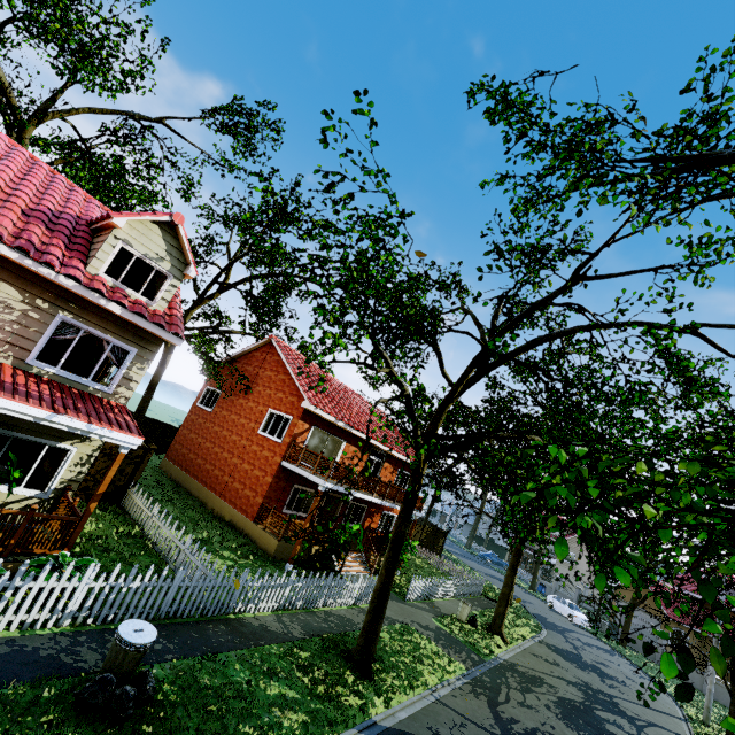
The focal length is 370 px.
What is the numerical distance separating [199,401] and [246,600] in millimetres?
15960

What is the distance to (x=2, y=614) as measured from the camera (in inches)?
262

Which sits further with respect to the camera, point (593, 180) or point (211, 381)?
point (211, 381)

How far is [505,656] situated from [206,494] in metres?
16.4

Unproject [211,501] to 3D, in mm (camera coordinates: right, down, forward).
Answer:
(-8052, 6923, 19016)

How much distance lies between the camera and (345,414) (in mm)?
20953

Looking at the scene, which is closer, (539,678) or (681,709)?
(539,678)

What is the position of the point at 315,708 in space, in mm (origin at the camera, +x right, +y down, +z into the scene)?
(-1136, 7402, 7988)

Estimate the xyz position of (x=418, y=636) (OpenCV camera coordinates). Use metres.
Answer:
(1.96, 10.35, 14.12)

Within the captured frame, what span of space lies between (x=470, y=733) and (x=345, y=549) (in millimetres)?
8188

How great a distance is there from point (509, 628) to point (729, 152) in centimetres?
2436

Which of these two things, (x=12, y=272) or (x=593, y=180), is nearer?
(x=593, y=180)

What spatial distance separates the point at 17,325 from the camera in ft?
28.5

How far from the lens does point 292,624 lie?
11086 mm

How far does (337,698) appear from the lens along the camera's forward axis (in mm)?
8688

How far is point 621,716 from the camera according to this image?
15328mm

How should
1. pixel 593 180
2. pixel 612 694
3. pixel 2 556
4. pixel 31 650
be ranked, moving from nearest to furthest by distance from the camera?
pixel 593 180 < pixel 31 650 < pixel 2 556 < pixel 612 694

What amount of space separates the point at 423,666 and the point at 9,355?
48.2 feet

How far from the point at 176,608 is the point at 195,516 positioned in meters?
8.50

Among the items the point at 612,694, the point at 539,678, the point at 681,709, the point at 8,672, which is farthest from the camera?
the point at 681,709

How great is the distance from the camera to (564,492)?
2.29m

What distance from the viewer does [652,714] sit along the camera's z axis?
17.1 metres

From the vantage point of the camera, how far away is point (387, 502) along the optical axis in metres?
19.8
